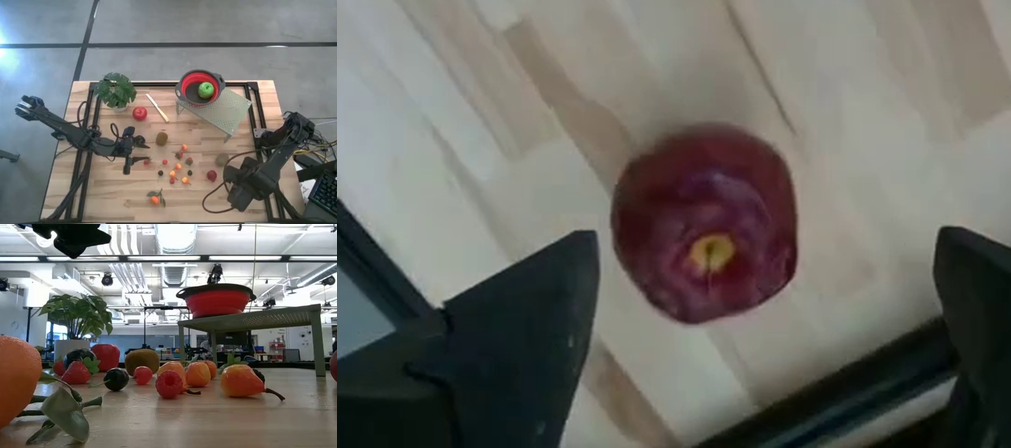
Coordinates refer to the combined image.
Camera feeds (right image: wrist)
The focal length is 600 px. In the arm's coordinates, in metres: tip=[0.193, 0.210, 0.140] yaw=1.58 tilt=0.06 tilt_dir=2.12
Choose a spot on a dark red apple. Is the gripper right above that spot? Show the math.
Dark red apple: pixel (699, 221)
Spot straight below the gripper: (732, 84)
Offset right in the picture ≈ -0.014 m
Offset up in the picture ≈ -0.027 m
Picture right, in the arm's axes = (cos(yaw), sin(yaw)) = (cos(1.58), sin(1.58)) = (-0.009, 1.000)
Picture up, in the arm's axes = (-sin(yaw), cos(yaw)) = (-1.000, -0.009)
Move = offset right × picture right + offset up × picture up = -0.014 × (-0.009, 1.000) + (-0.027) × (-1.000, -0.009) = (0.027, -0.014) m
Target = tip + move = (0.193, 0.210) + (0.027, -0.014) = (0.220, 0.196) m
Distance to move = √(0.027² + (-0.014)²) = 0.030 m
Lined up (within 0.02 m)? 0.030 ≥ 0.02, so no
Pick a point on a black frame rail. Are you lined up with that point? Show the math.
Black frame rail: pixel (914, 365)
Spot straight below the gripper: (732, 84)
Offset right in the picture ≈ 0.088 m
Offset up in the picture ≈ -0.136 m
Picture right, in the arm's axes = (cos(yaw), sin(yaw)) = (cos(1.58), sin(1.58)) = (-0.009, 1.000)
Picture up, in the arm's axes = (-sin(yaw), cos(yaw)) = (-1.000, -0.009)
Move = offset right × picture right + offset up × picture up = 0.088 × (-0.009, 1.000) + (-0.136) × (-1.000, -0.009) = (0.135, 0.089) m
Target = tip + move = (0.193, 0.210) + (0.135, 0.089) = (0.328, 0.299) m
Distance to move = √(0.135² + 0.089²) = 0.162 m
Lined up (within 0.02 m)? 0.162 ≥ 0.02, so no
